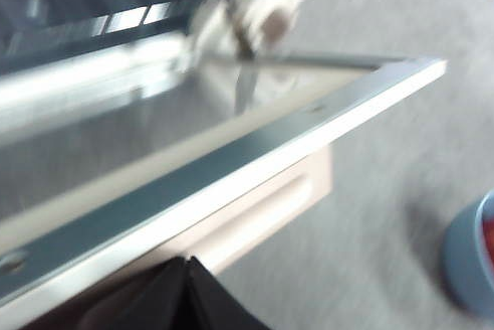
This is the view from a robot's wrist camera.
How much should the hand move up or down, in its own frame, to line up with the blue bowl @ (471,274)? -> Down: 13.1 cm
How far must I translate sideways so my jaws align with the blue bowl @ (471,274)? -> Right: 23.1 cm
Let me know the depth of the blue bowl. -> 37.2 cm
